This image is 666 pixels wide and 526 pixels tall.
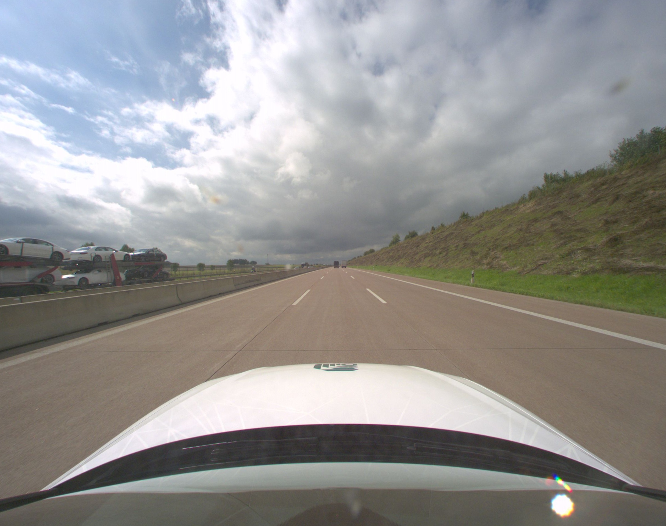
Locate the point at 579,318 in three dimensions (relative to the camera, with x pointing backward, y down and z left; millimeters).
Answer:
(-7120, 1456, -6559)

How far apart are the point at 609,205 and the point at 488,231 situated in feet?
53.6

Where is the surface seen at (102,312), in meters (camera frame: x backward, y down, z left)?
(-7.19, 1.33, 6.25)

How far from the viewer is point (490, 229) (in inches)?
1411

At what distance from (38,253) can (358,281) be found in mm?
21507

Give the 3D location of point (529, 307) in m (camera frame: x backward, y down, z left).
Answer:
(-8.85, 1.46, -6.48)

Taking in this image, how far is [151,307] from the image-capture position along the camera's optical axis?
29.5ft

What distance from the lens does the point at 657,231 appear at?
13.8 m

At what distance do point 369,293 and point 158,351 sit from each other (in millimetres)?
10056

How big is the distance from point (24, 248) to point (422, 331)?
2270 cm

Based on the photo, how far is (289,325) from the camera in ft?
21.5

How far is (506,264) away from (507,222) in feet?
48.2

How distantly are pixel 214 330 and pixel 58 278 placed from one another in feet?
62.6

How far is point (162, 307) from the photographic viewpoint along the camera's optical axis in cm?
946

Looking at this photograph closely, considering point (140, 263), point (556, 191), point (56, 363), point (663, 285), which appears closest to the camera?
point (56, 363)

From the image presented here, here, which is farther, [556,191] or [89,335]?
[556,191]

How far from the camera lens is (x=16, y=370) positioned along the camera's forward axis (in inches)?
158

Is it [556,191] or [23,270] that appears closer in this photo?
[23,270]

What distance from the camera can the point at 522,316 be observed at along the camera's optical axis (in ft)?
24.5

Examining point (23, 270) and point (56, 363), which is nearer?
point (56, 363)

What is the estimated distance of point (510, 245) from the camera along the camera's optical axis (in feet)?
81.9

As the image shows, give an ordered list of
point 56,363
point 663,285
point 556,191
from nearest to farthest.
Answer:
1. point 56,363
2. point 663,285
3. point 556,191

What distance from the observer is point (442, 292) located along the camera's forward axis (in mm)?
13681
